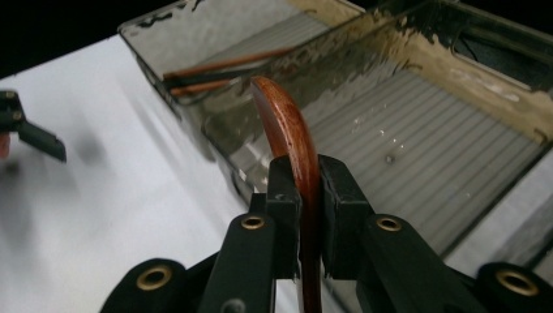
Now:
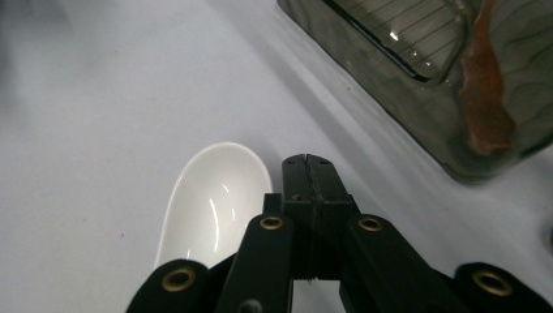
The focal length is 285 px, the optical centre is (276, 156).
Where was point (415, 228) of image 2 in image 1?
out of view
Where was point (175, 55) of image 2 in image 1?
[156, 224]
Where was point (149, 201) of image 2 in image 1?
out of view
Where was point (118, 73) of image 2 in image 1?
[113, 239]
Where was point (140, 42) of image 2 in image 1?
[131, 211]
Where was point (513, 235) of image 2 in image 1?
out of view
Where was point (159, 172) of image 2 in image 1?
out of view
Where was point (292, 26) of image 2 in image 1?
[239, 204]
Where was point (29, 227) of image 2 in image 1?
out of view
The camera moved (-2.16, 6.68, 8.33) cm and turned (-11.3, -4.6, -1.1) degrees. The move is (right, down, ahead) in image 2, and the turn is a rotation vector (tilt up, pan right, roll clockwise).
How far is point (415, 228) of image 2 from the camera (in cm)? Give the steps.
Same point in image 1: out of view, so can't triangulate
Depth ≈ 10.8 cm
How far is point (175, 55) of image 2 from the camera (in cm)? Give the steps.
Same point in image 1: (156, 224)
Lens distortion: small
With the camera's turn undone = (156, 224) rotated by (11.3, 4.6, 1.1) degrees = (184, 163)
Disparity in y = 163 - 55 = 108 px
Pixels from centre = 163 - 156 = 7 px
Depth = (focal length * move down - pixels from centre * move ahead) / disparity = (285 * 6.68 - 7 * 8.33) / 108 = (1903.8 - 58.31) / 108 = 1845.49 / 108 = 17.1 cm
